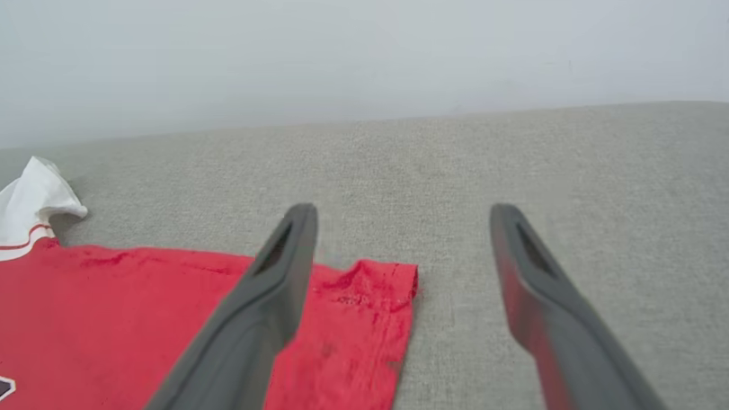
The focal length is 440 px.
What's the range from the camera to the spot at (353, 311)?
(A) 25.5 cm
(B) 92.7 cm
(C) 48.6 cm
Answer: A
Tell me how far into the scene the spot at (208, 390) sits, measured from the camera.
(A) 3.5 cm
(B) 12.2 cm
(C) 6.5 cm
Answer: C
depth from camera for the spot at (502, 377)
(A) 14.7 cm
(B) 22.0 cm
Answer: B
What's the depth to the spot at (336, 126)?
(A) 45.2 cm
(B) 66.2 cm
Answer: A
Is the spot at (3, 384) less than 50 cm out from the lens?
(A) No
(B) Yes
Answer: B
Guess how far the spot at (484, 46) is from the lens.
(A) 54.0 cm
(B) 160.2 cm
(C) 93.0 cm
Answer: A
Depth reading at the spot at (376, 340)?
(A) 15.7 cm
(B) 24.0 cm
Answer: B
